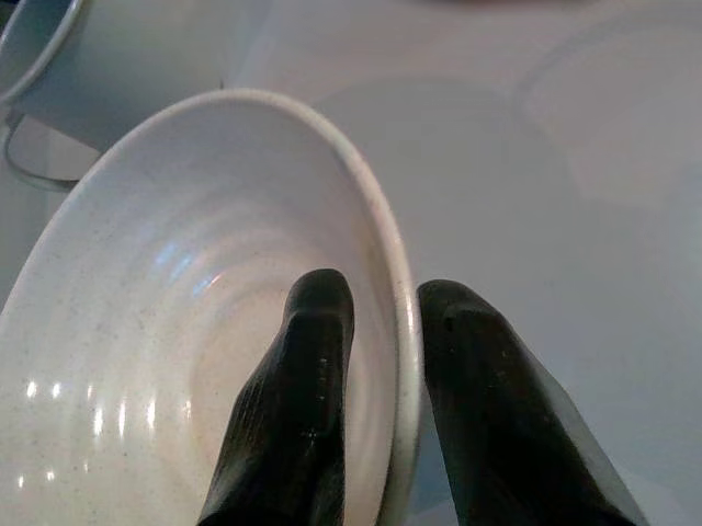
Find the distance between the spot at 251,384 and the camera. Roughly is fine.
71 mm.
Can you tell how far the spot at 363,65 is from the camera? Roughly is fine.
181 mm.
Between the spot at 45,358 and the spot at 21,296, how far is it? Roughly is fine.
24 mm.
What's nearer the camera in this picture, the spot at 45,358 or the spot at 123,42?
The spot at 45,358.
The spot at 75,228 and the spot at 425,138: distance? Roughly is fine.
128 mm.
